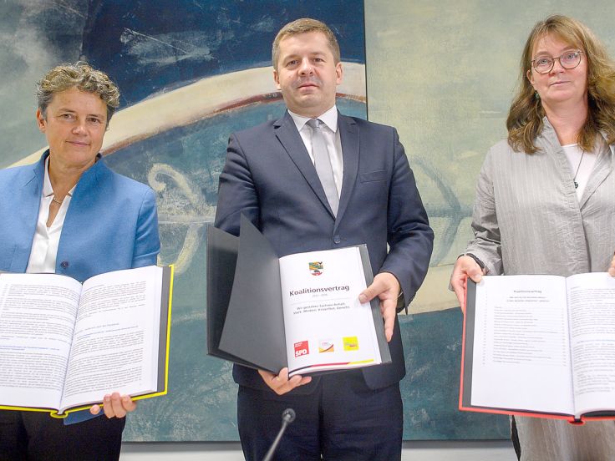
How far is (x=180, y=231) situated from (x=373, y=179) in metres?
1.43

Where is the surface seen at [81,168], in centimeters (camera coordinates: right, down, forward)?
(-72, -20, 179)

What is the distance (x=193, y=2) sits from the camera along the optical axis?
9.44 ft

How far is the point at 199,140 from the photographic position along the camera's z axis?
9.37ft

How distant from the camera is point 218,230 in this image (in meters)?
1.34

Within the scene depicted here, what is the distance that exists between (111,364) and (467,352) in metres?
0.88

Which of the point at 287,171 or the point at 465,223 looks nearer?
the point at 287,171

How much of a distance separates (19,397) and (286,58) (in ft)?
3.96

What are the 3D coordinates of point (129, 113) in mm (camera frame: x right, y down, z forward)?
(-915, -602, 2891)

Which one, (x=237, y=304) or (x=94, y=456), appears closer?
(x=237, y=304)

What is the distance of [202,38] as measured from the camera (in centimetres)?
286

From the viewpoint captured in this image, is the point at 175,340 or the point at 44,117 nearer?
the point at 44,117

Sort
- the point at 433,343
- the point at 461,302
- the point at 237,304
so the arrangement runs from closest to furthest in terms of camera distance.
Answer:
1. the point at 237,304
2. the point at 461,302
3. the point at 433,343

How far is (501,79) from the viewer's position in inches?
107

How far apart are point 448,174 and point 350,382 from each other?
58.1 inches

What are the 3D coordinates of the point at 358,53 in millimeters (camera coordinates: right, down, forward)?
(253, -880, 2742)

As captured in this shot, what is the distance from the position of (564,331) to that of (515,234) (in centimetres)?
37

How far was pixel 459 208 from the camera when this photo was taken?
8.92 ft

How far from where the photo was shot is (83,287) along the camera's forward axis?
1503 millimetres

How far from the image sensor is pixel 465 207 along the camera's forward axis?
8.91ft

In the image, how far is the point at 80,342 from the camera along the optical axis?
140cm

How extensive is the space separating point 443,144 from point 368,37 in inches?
25.9

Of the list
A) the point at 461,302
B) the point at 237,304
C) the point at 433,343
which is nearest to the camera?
the point at 237,304
